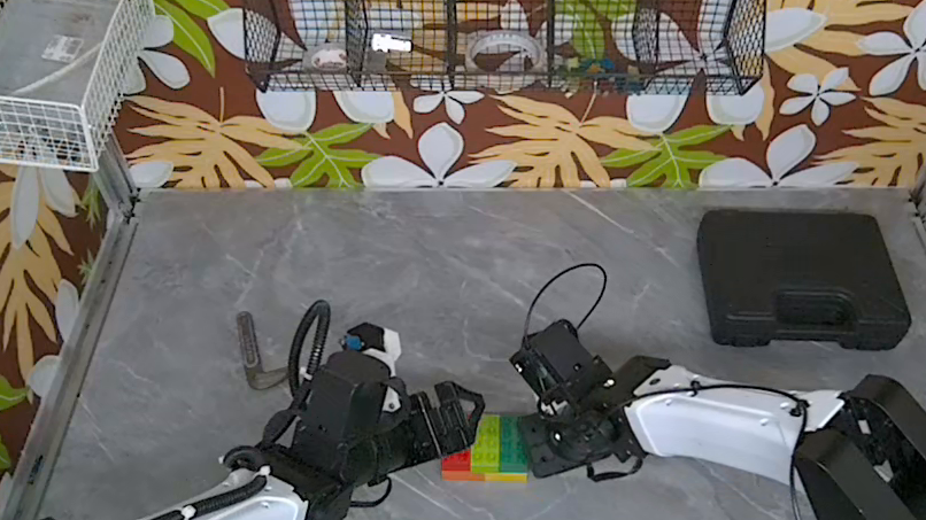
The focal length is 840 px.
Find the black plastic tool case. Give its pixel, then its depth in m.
(765, 286), 1.068 m
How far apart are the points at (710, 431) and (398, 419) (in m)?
0.285
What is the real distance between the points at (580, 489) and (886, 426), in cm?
45.1
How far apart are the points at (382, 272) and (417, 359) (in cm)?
15.8
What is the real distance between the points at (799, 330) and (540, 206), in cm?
40.0
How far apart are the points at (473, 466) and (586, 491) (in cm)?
12.9
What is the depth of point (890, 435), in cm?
55.9
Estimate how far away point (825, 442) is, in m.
0.533
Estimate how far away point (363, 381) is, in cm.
70.1
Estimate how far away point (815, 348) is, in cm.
106.9
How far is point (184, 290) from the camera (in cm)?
111.9
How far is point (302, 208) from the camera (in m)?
1.216
